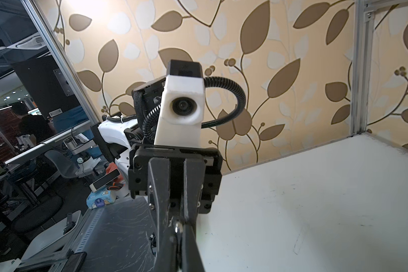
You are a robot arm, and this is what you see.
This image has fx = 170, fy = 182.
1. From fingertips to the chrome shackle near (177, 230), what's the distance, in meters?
0.005 m
